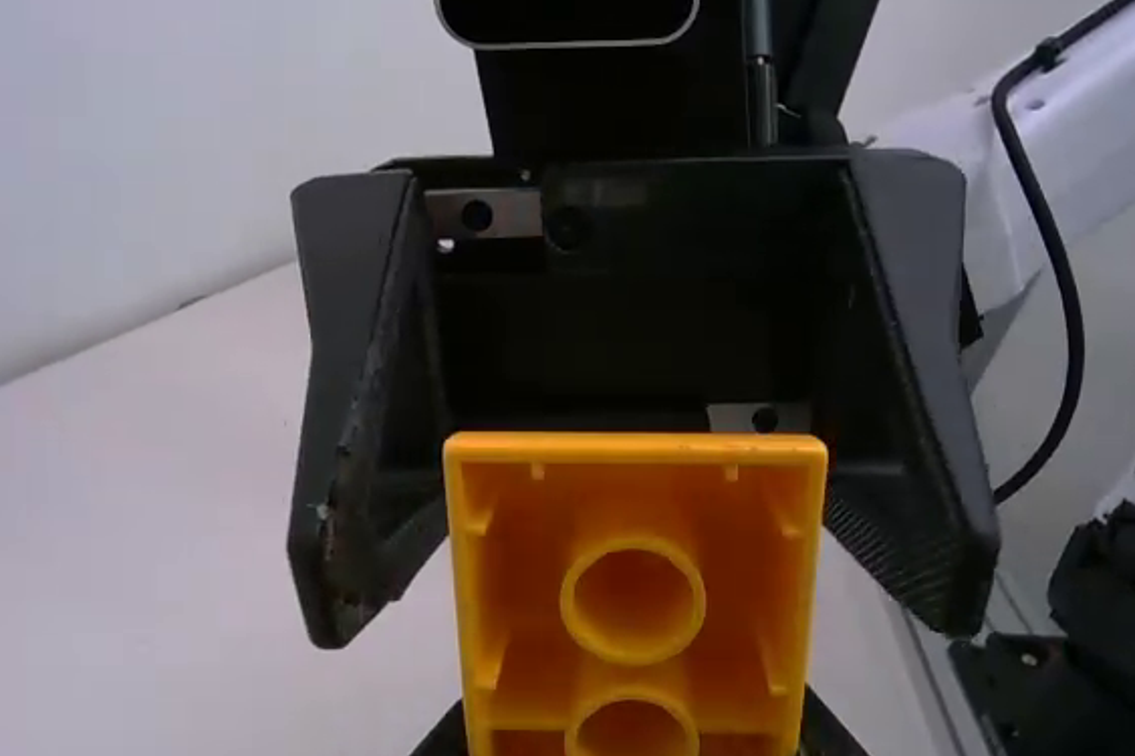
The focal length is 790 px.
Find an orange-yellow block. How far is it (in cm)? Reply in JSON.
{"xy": [636, 569], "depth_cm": 8.0}
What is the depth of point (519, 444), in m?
0.071
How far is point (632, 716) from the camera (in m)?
0.081
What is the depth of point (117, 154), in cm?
58.1
